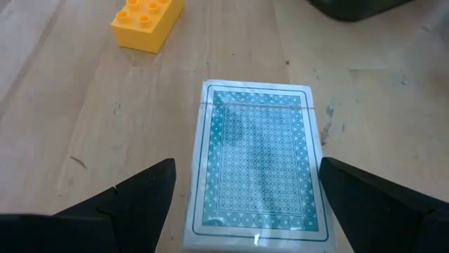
The yellow brick at <148, 24> closer than 0.29 meters to the fingertips? Reply YES or NO. YES
